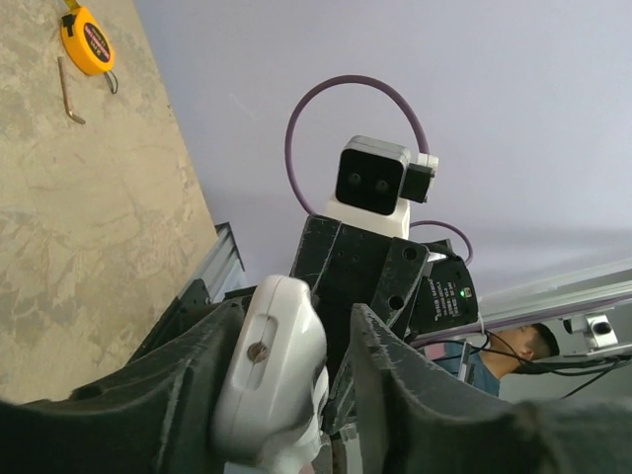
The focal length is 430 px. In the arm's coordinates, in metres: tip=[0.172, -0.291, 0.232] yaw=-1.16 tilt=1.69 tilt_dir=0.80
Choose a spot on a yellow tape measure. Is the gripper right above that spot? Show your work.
Yellow tape measure: pixel (87, 44)
Going straight down, the gripper lands: left of the image
Gap right in the image: about -0.147 m, after correcting for the viewing angle (in raw pixels, the point is right of the landing spot)
Gap up in the image: about 0.342 m
Image right, in the arm's axes = (cos(yaw), sin(yaw)) = (cos(-1.16), sin(-1.16)) = (0.399, -0.917)
Image up, in the arm's axes = (-sin(yaw), cos(yaw)) = (0.917, 0.399)
Move = gap right * image right + gap up * image up = -0.147 * (0.399, -0.917) + 0.342 * (0.917, 0.399) = (0.255, 0.271) m
Goal = tip + move = (0.172, -0.291) + (0.255, 0.271) = (0.427, -0.020) m
Length of the move = sqrt(0.255^2 + 0.271^2) = 0.372 m
Lined up (within 0.02 m)? 0.372 >= 0.02, so no
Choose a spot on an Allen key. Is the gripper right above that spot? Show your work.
Allen key: pixel (76, 118)
Going straight down, the gripper lands: left of the image
Gap right in the image: about -0.086 m, after correcting for the viewing angle (in raw pixels, the point is right of the landing spot)
Gap up in the image: about 0.297 m
Image right, in the arm's axes = (cos(yaw), sin(yaw)) = (cos(-1.16), sin(-1.16)) = (0.399, -0.917)
Image up, in the arm's axes = (-sin(yaw), cos(yaw)) = (0.917, 0.399)
Move = gap right * image right + gap up * image up = -0.086 * (0.399, -0.917) + 0.297 * (0.917, 0.399) = (0.238, 0.197) m
Goal = tip + move = (0.172, -0.291) + (0.238, 0.197) = (0.410, -0.094) m
Length of the move = sqrt(0.238^2 + 0.197^2) = 0.309 m
Lined up (within 0.02 m)? 0.309 >= 0.02, so no
